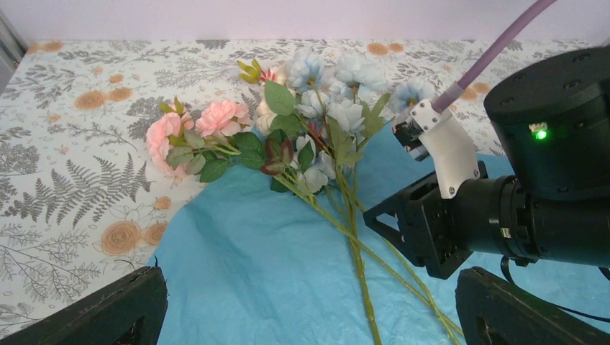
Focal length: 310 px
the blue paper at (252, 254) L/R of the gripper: left
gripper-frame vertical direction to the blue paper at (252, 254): down
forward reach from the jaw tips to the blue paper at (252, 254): 20 cm
